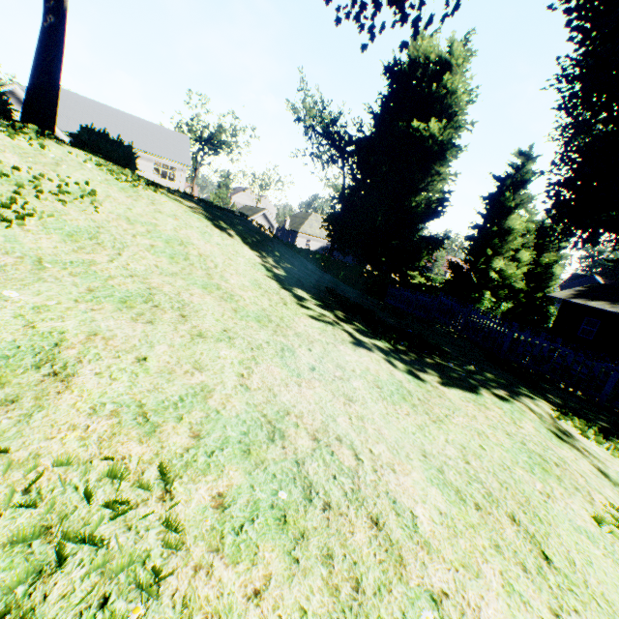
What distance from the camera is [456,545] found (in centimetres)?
181

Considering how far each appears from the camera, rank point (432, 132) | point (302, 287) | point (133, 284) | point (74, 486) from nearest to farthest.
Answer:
1. point (74, 486)
2. point (133, 284)
3. point (302, 287)
4. point (432, 132)

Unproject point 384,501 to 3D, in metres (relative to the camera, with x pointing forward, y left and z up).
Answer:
(1.89, -0.46, -1.17)

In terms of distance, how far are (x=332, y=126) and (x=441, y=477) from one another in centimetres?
3520

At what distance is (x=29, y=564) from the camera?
1029 mm

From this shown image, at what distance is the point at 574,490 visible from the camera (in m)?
2.83

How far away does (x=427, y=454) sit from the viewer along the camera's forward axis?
258 cm

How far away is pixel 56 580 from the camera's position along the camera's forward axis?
1065 millimetres

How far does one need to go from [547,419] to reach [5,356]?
6136 mm

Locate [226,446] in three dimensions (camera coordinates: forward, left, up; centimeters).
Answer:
(188, 50, -83)

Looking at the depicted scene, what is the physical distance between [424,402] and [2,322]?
3.84 meters

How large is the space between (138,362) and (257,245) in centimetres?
617

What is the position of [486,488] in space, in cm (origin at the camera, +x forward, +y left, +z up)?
(242, -139, -140)

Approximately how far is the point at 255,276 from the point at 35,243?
3.23 m

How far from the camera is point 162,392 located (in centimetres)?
209

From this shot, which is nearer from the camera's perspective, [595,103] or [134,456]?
[134,456]

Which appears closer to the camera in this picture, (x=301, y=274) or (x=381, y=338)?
(x=381, y=338)

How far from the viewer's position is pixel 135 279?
11.7ft

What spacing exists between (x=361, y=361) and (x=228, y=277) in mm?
2607

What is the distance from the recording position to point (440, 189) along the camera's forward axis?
99.9 feet

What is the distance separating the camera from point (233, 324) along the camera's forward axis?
3447mm

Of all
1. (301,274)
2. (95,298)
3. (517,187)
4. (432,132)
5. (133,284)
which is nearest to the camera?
(95,298)

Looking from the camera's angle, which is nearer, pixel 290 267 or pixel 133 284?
pixel 133 284
